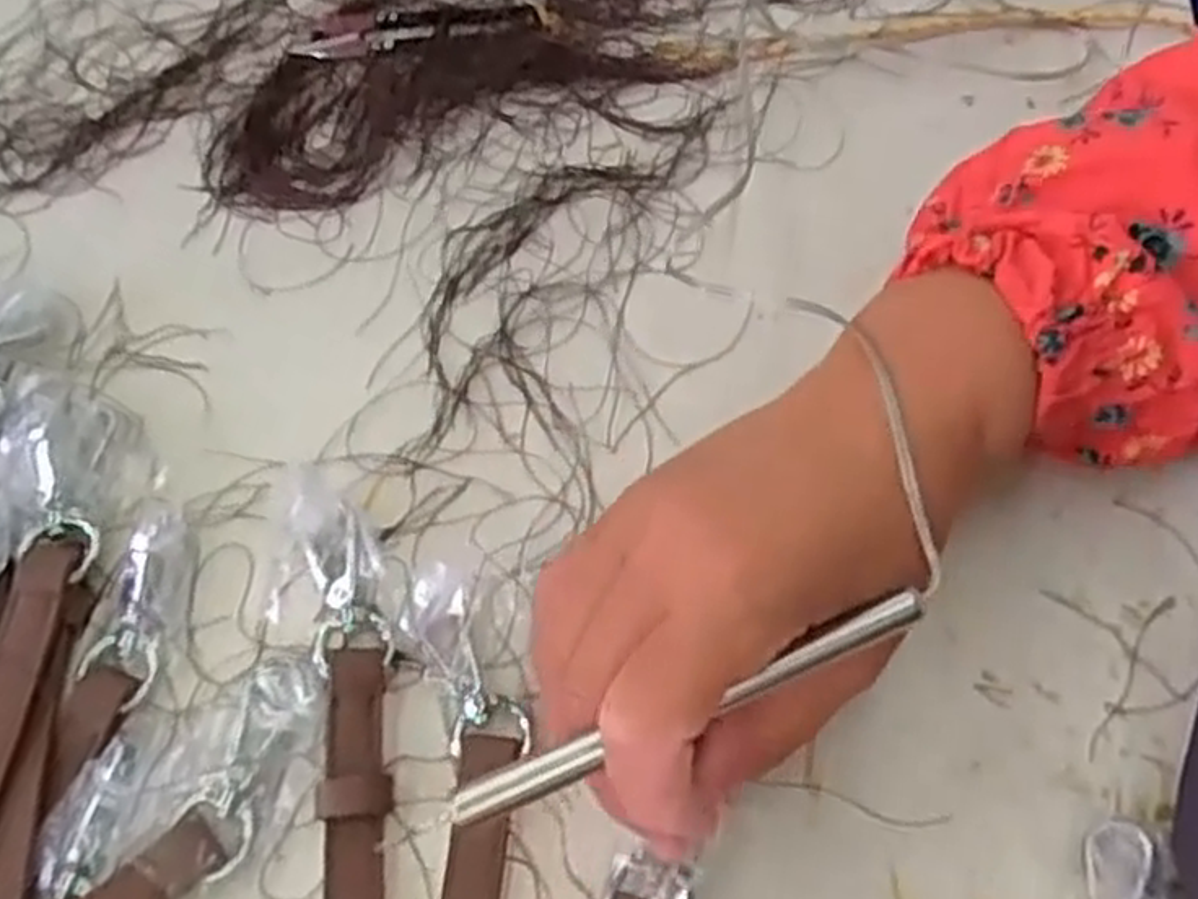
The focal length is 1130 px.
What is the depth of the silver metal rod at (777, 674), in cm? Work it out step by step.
Edges: (448, 817), (927, 602)
True size ≈ 12.4 cm
Size in pixels = sqrt((927 - 448)^2 + (817 - 602)^2) = 525 px
Depth = focal length * true size / size in pixels = 1130 * 12.4 / 525 = 26.7 cm
